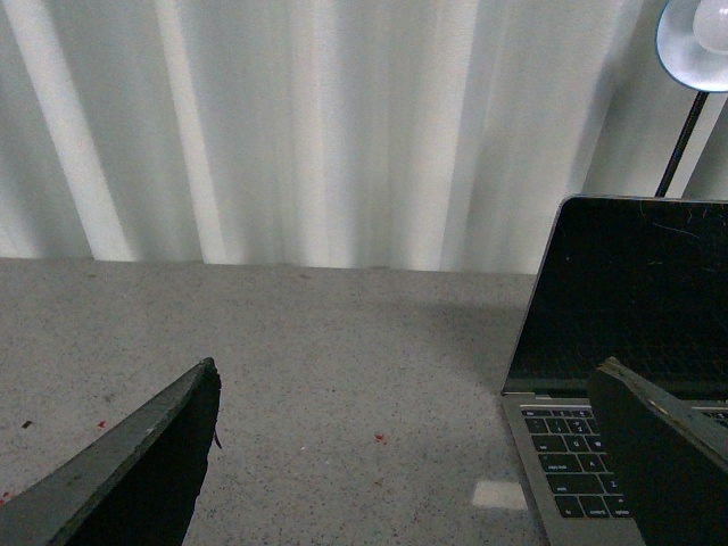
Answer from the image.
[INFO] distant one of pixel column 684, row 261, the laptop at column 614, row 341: the laptop at column 614, row 341
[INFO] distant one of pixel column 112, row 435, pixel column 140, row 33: pixel column 140, row 33
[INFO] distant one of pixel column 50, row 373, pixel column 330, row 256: pixel column 330, row 256
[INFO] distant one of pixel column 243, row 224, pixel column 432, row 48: pixel column 243, row 224
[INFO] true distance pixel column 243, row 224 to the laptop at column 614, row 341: 0.46 meters
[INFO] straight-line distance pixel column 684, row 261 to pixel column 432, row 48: 0.33 meters
